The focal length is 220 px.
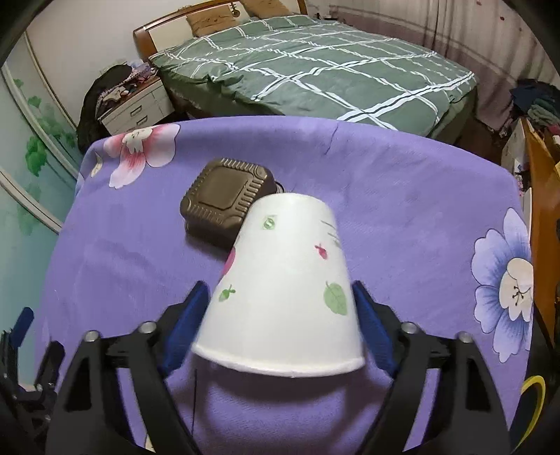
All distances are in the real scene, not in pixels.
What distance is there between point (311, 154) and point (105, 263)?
221mm

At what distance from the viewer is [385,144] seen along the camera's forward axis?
15.8 cm

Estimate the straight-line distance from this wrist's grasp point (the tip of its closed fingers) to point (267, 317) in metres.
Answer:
0.05

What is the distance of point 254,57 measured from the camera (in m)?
0.83

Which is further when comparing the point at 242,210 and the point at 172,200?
the point at 172,200

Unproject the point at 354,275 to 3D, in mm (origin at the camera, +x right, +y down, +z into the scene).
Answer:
(50, 31, 132)

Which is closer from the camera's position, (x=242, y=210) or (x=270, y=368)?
(x=270, y=368)

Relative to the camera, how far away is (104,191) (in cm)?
21.3

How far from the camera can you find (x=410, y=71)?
0.64 m

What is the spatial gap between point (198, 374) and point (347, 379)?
9.5 cm

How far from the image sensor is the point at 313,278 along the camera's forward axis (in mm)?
86

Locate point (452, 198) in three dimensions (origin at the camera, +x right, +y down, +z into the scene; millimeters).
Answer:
(150, -25, 137)

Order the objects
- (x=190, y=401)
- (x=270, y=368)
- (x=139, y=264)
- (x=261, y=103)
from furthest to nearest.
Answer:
(x=261, y=103), (x=139, y=264), (x=190, y=401), (x=270, y=368)

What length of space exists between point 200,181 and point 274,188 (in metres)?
0.06

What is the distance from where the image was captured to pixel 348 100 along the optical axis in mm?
508

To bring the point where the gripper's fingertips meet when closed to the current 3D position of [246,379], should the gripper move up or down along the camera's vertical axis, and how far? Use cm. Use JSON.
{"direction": "down", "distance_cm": 5.8}

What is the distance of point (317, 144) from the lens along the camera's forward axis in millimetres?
168

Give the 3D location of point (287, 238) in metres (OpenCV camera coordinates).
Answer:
(0.005, 0.004, 0.095)

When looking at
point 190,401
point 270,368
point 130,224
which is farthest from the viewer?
point 130,224

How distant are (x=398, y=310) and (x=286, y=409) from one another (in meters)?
0.10

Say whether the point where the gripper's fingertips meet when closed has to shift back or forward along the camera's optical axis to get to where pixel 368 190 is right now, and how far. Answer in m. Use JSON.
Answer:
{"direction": "forward", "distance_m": 0.025}

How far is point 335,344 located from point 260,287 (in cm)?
3.8

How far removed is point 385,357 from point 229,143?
0.652 feet

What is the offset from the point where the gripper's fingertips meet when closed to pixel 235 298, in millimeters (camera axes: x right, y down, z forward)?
(-18, -8, -45)

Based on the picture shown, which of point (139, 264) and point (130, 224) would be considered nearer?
point (139, 264)

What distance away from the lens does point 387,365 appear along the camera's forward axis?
0.06m

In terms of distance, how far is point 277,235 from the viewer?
97 mm
